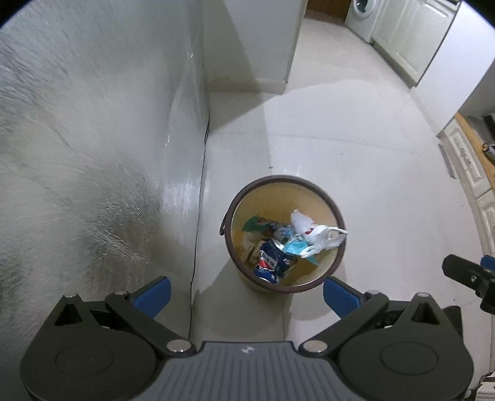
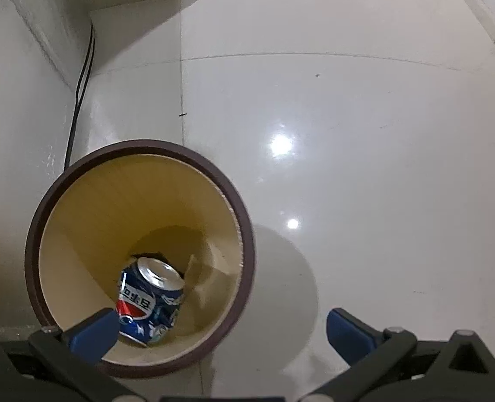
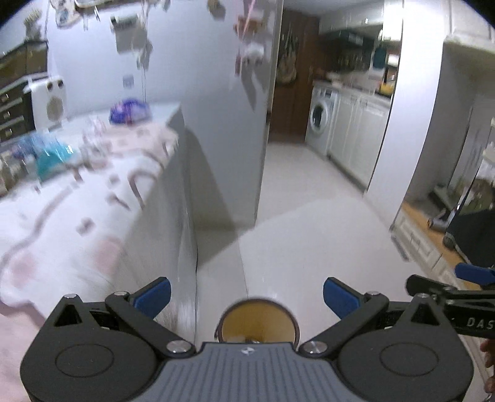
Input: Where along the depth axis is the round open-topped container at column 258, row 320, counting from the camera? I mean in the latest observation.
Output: 787 mm.
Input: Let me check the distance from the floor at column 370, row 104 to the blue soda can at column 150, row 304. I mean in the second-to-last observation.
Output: 626 mm.
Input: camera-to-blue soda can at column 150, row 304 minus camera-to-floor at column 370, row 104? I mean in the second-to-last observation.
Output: -309 mm.
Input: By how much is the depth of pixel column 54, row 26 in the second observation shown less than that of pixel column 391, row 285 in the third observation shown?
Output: 617 mm.
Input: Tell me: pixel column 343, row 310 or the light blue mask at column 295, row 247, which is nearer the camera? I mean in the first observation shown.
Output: Pixel column 343, row 310.
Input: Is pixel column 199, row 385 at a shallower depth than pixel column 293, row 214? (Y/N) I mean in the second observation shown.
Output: Y.
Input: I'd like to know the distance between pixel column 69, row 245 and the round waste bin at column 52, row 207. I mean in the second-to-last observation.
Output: 62 mm.
